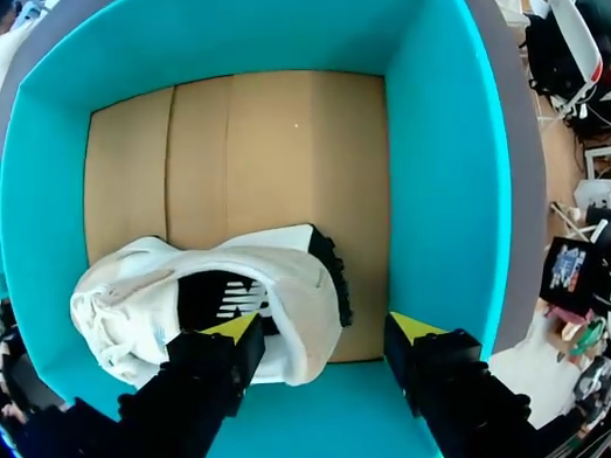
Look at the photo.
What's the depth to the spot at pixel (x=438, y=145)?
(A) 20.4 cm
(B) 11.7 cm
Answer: (B) 11.7 cm
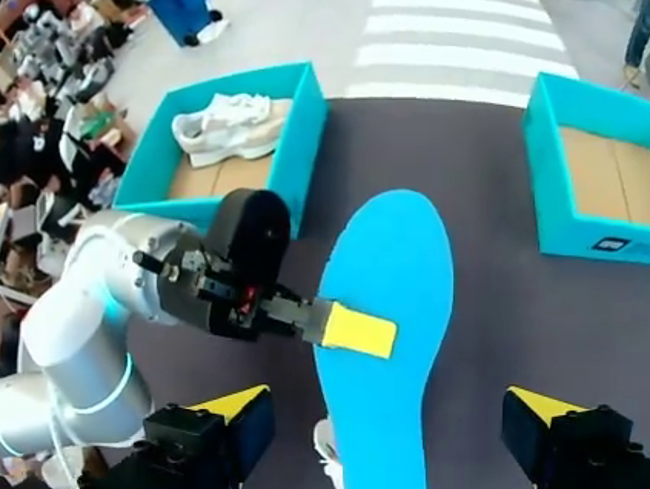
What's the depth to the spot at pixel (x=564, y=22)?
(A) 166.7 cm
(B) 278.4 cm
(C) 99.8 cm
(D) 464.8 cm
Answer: (A) 166.7 cm
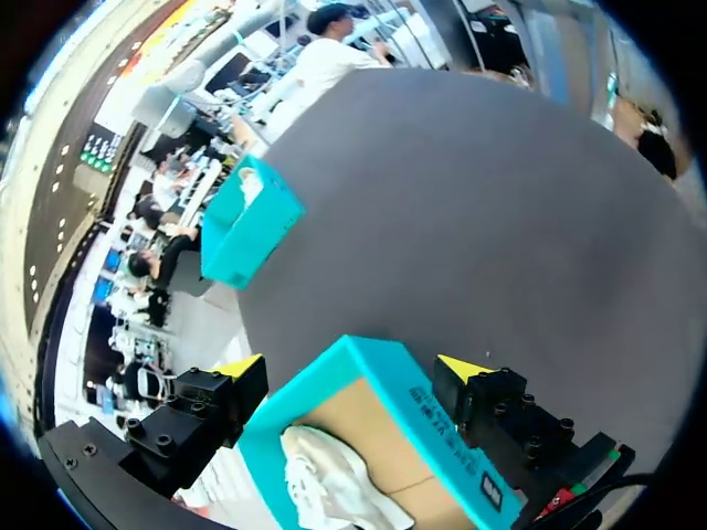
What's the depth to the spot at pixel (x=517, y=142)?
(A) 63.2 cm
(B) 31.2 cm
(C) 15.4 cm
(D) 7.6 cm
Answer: (B) 31.2 cm
